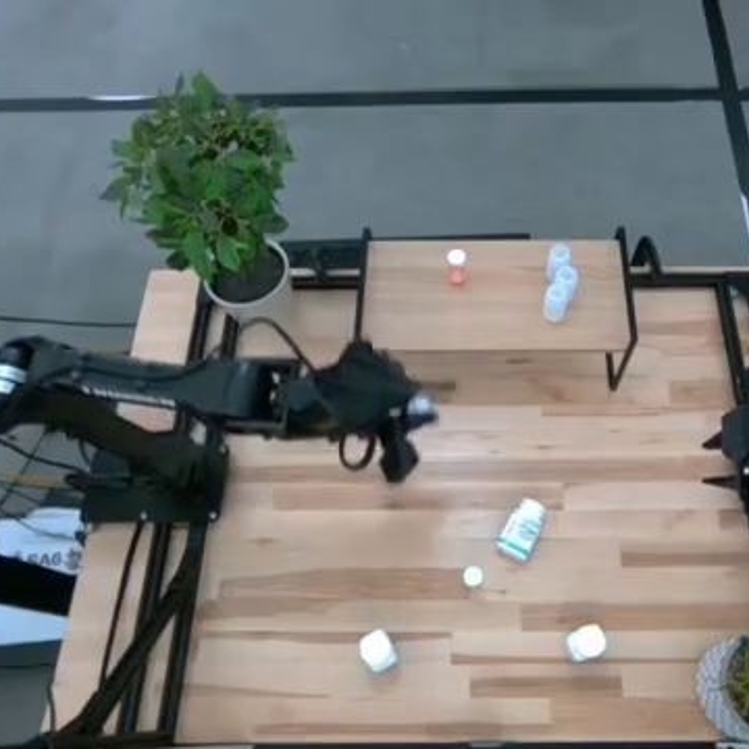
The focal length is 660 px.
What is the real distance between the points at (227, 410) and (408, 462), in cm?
20.1
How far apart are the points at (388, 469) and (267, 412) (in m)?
0.153
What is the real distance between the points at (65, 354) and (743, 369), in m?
0.695
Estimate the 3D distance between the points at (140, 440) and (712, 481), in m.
0.707
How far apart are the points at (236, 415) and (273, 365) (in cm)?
6.7
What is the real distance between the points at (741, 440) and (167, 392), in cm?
56.4
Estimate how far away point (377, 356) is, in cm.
75.4
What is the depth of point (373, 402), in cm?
74.3
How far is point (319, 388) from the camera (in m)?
0.652
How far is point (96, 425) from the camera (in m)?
0.792
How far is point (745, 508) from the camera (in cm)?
65.4
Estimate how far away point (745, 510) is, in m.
0.653
